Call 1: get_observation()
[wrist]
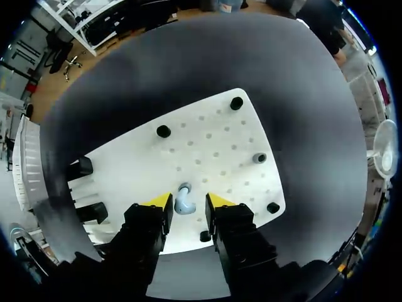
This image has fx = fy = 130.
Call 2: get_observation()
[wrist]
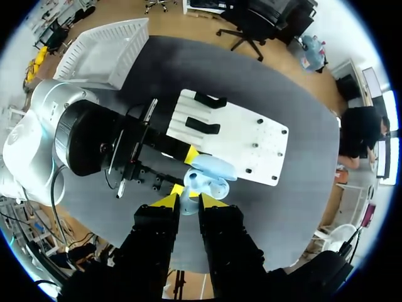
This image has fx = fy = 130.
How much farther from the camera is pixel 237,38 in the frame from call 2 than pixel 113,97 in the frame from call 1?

37.9 inches.

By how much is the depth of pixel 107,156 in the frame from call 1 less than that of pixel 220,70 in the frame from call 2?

6.4 inches.

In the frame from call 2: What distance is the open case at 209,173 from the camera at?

5.2 inches.

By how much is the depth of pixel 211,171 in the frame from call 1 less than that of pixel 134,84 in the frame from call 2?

6.6 inches.

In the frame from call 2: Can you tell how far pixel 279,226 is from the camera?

11.2 inches.

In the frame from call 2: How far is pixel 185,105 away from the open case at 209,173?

7.9 inches.

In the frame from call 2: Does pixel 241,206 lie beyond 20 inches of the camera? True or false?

False.

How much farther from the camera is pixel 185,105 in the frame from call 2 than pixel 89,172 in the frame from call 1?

6.4 inches.

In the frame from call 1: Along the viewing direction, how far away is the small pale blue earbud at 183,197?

4.0 inches.

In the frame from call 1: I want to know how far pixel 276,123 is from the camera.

5.3 inches.

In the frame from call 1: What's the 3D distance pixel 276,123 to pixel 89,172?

9.3 inches.

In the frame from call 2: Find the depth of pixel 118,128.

5.0 inches.

